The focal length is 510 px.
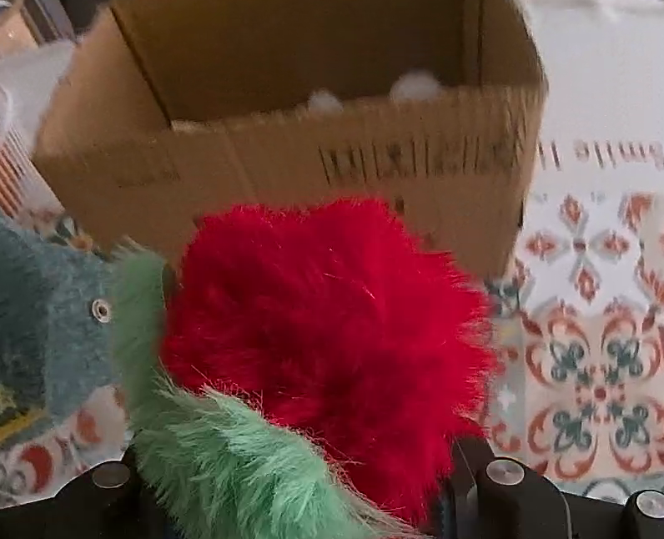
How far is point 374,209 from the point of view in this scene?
88mm

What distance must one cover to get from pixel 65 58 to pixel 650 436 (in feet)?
2.319

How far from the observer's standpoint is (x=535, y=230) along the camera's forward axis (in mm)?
322

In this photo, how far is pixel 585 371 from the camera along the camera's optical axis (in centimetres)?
26.9

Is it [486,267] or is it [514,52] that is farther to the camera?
[486,267]

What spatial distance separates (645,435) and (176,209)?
0.282 meters

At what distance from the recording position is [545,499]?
71 millimetres

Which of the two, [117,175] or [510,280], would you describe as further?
[510,280]

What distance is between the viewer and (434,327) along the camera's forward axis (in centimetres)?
7.7

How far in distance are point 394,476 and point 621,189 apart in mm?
337

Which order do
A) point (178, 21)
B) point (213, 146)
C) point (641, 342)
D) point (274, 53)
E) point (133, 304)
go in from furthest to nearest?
point (274, 53) > point (178, 21) > point (641, 342) > point (213, 146) > point (133, 304)

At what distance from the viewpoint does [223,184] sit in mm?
224

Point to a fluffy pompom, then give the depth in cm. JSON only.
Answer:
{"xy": [330, 336], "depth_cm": 7.5}

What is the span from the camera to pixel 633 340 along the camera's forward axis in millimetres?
271

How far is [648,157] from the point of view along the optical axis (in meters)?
0.336

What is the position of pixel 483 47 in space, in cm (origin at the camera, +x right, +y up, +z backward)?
(9.2, 13.1, -27.8)

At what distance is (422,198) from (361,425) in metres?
0.175

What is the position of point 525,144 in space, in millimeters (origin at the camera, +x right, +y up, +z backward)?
(81, 51, -200)
